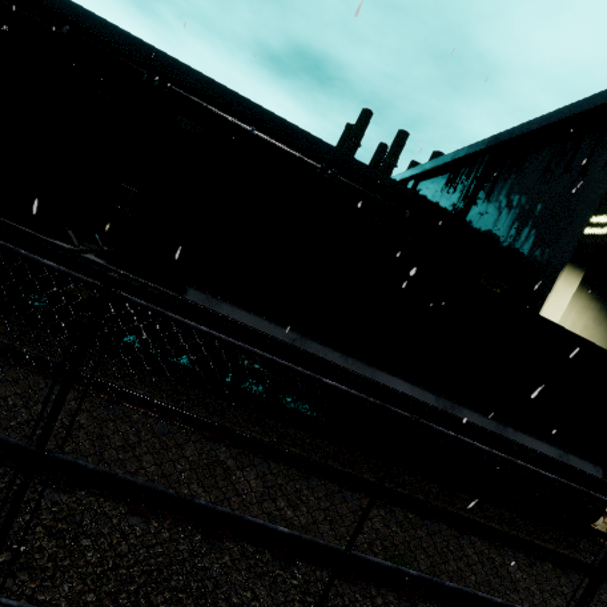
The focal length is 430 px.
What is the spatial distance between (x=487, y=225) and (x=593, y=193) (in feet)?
22.7

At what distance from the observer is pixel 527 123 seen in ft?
78.2

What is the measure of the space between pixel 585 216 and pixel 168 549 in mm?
20010

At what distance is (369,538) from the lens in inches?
208

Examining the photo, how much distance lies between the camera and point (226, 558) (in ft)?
12.0

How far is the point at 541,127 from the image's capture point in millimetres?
22611

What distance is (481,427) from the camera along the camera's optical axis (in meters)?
8.98

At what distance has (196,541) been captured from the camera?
3.68 metres

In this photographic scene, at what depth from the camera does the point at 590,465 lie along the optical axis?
32.3 ft

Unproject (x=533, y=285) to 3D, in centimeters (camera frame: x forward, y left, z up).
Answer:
(1973, -1016, 71)

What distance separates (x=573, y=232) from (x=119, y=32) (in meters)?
23.3

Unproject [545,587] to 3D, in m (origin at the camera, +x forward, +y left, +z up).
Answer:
(6.33, -3.56, -4.25)

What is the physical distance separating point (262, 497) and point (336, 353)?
367 centimetres

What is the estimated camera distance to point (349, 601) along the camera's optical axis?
12.8ft

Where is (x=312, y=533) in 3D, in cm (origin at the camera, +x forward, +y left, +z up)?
(476, -8, -265)

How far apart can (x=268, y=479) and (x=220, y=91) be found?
22.7 metres

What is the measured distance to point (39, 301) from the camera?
8421mm
